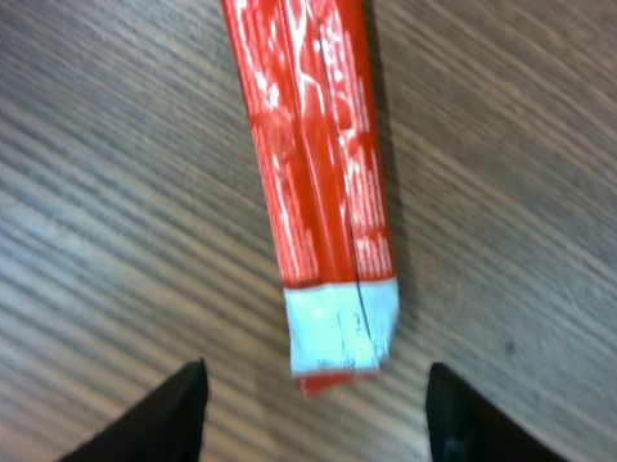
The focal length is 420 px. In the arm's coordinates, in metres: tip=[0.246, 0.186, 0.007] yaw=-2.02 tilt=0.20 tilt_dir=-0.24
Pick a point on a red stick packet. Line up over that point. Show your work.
Red stick packet: pixel (298, 37)
Spot straight below the gripper: (316, 370)
Error right in the image ≈ -0.003 m
Error up in the image ≈ 0.074 m
Image right, in the arm's axes = (cos(yaw), sin(yaw)) = (cos(-2.02), sin(-2.02)) = (-0.434, -0.901)
Image up, in the arm's axes = (-sin(yaw), cos(yaw)) = (0.901, -0.434)
Move = error right × image right + error up × image up = -0.003 × (-0.434, -0.901) + 0.074 × (0.901, -0.434) = (0.068, -0.029) m
Goal = tip + move = (0.246, 0.186) + (0.068, -0.029) = (0.314, 0.157) m
Length of the move = √(0.068² + (-0.029)²) = 0.074 m
Lined up before the move (within 0.02 m)? 0.074 ≥ 0.02, so no
